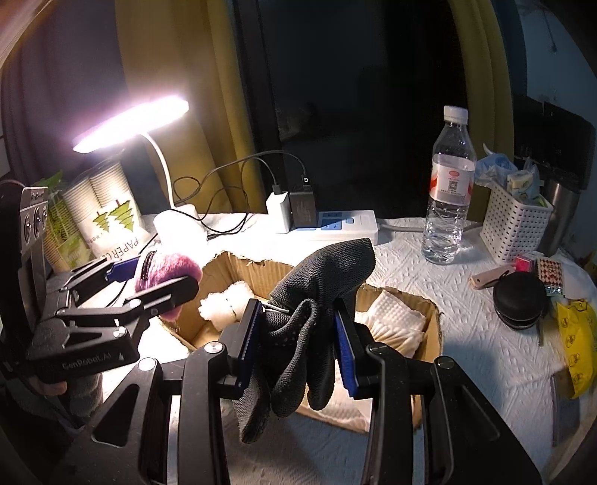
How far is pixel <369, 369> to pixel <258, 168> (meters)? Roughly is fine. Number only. 0.59
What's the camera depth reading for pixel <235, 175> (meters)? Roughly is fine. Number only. 0.57
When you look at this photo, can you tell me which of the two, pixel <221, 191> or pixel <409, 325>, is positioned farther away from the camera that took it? pixel <221, 191>
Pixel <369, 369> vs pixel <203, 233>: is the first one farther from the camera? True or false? False
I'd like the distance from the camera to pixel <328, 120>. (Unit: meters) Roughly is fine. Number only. 0.65
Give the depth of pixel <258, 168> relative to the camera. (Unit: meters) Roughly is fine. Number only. 0.59
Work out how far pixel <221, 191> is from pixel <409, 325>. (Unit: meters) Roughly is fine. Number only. 0.55
